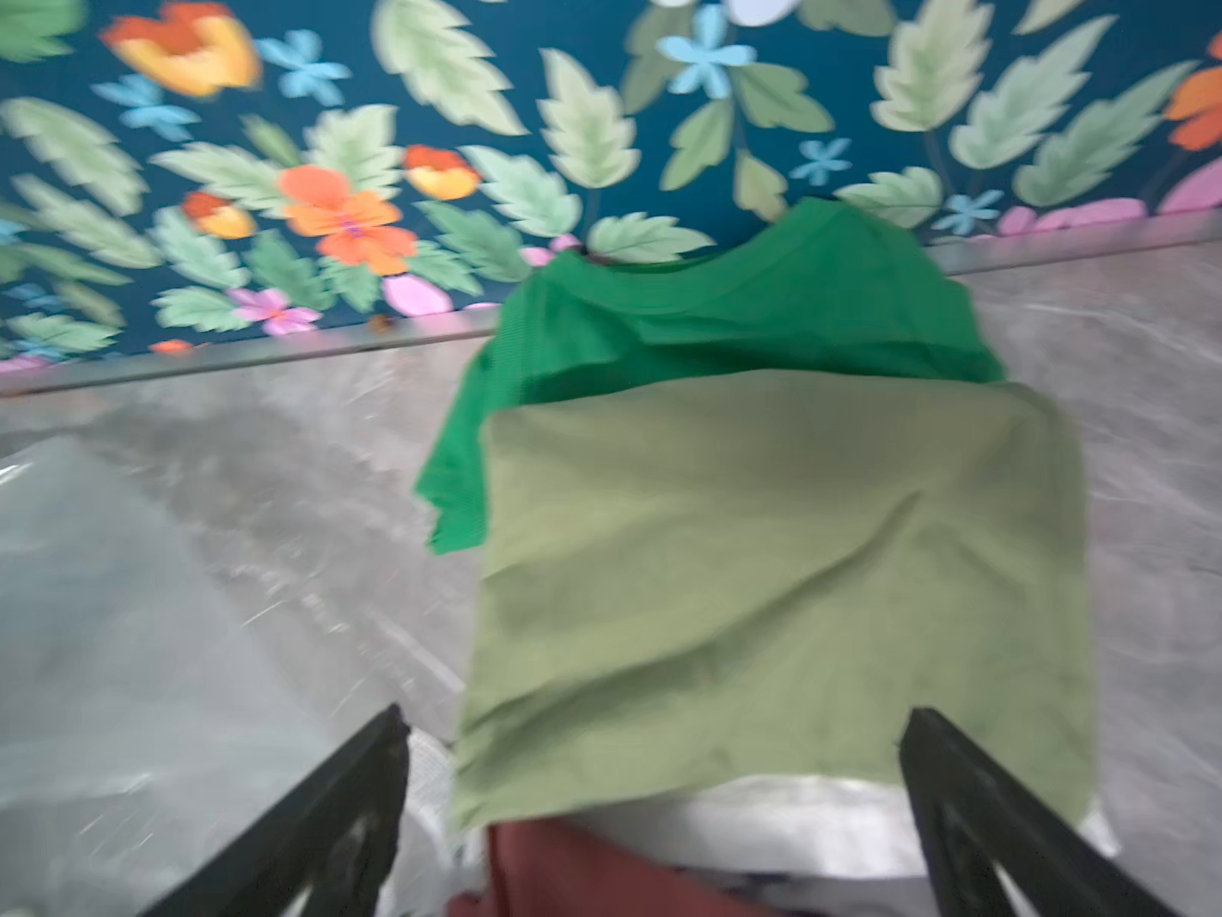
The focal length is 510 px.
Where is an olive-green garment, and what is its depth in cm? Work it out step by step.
Pixel: (783, 555)
Opposite edges: (480, 598), (1085, 595)
Apparent size = √((1085 - 480)² + (598 - 595)²) = 605 px
Physical size ≈ 23.2 cm
Distance = focal length × physical size / apparent size = 510 × 23.2 / 605 = 19.6 cm
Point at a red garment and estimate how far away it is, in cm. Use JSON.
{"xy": [560, 873], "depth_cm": 21.4}
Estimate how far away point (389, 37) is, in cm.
22.7
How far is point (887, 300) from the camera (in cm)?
25.9
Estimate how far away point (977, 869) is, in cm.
7.4
